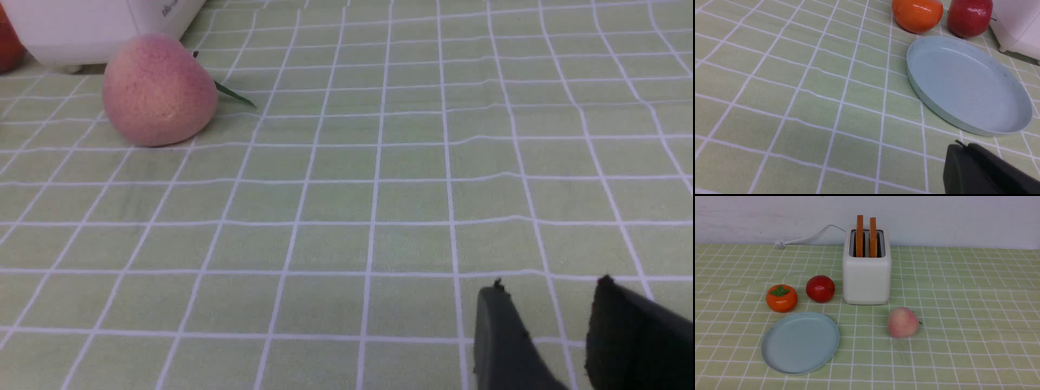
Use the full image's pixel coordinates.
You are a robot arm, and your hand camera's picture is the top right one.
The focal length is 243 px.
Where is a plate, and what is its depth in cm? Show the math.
Pixel: (918, 80)
Opposite edges: (907, 50), (1027, 124)
Apparent size = √((1027 − 907)² + (124 − 50)²) = 141 px
True size ≈ 18.4 cm
Distance = focal length × true size ÷ apparent size = 243 × 18.4 ÷ 141 = 31.7 cm
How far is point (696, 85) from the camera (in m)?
0.225
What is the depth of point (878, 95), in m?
0.288
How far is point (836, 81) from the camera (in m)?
0.283
